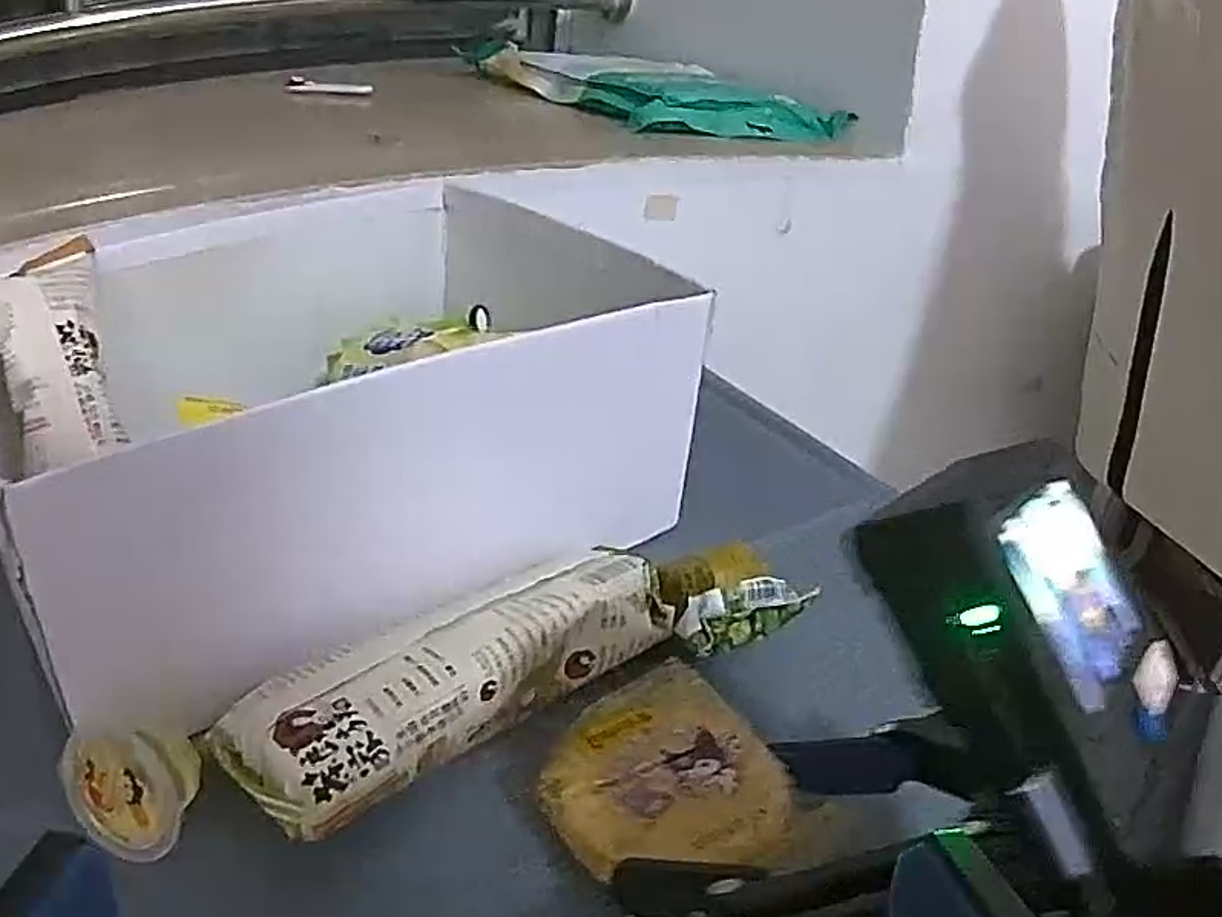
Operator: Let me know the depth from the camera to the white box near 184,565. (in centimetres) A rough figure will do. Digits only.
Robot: 29
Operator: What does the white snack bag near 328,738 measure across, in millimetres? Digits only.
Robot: 45
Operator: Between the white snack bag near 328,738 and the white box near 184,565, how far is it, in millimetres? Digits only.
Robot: 72
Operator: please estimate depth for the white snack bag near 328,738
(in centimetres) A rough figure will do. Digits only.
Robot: 28
